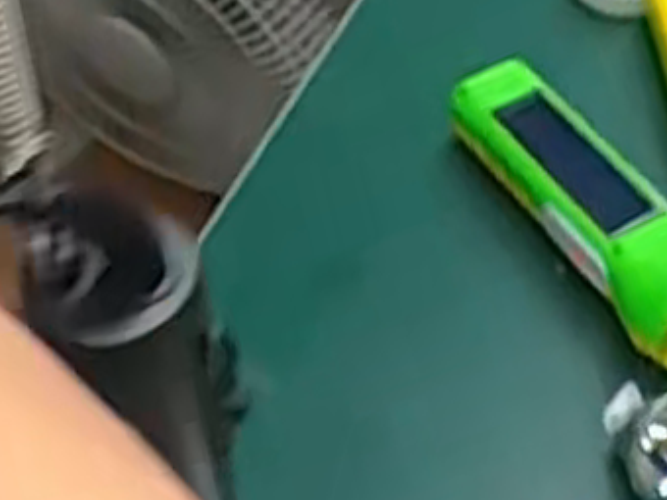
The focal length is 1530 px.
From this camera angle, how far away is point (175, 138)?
3.987ft

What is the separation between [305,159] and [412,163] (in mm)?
51

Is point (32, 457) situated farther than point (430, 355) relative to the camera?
No

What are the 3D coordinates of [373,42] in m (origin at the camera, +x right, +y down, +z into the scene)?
(0.020, -0.104, 0.767)

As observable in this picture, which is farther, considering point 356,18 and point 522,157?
point 356,18

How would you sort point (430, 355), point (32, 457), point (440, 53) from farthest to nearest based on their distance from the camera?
point (440, 53) → point (430, 355) → point (32, 457)

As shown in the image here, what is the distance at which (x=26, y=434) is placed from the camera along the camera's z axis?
194 millimetres

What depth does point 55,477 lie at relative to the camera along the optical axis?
7.54 inches

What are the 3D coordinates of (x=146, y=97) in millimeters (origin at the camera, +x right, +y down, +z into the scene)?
(-145, -118, 1180)

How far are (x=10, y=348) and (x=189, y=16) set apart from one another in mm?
886

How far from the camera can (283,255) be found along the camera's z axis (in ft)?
2.316

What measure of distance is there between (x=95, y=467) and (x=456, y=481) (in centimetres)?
45.3

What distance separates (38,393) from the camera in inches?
7.92

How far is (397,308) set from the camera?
689 mm

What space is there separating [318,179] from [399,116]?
0.048m

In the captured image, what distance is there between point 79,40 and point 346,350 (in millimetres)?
544

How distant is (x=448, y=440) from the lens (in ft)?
2.131

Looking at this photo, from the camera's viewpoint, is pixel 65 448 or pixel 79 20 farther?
pixel 79 20

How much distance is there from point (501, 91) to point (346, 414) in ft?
0.540

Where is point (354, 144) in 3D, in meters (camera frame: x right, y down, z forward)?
(0.010, -0.050, 0.721)

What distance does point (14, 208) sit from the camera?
10.75 inches

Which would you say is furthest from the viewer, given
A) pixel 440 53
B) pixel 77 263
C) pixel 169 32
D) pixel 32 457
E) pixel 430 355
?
pixel 169 32

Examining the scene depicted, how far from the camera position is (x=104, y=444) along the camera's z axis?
0.203 meters
